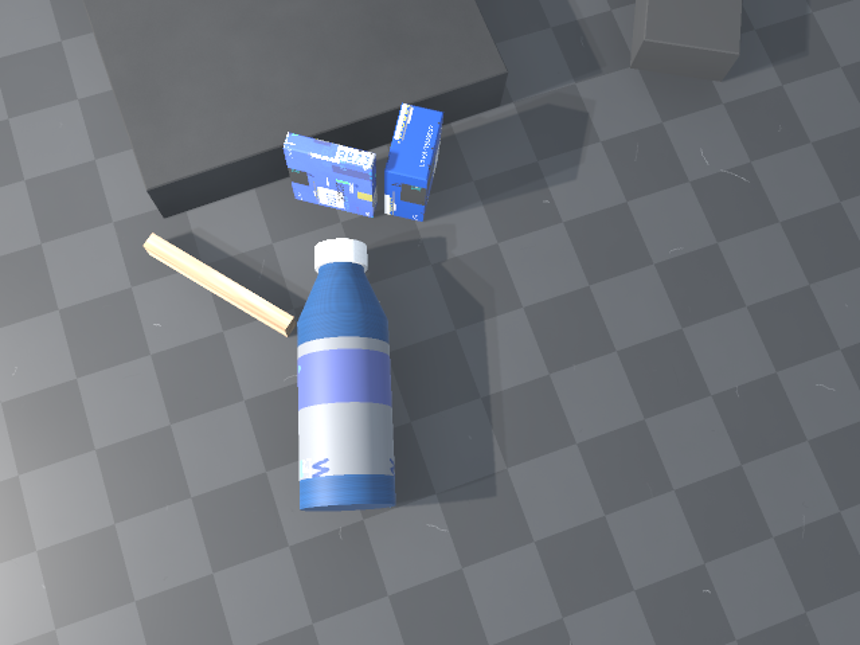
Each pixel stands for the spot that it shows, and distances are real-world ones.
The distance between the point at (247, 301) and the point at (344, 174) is 93 mm.
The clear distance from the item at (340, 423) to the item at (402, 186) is 33 mm.
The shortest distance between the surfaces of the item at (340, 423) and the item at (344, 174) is 28 mm.
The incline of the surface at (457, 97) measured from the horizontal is 90°.
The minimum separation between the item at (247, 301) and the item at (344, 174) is 67 mm.
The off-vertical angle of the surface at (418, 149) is 90°.
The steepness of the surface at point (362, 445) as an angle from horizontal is 21°.
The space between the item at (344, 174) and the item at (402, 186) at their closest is 6 mm.
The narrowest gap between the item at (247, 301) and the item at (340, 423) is 6 mm.
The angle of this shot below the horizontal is 75°.
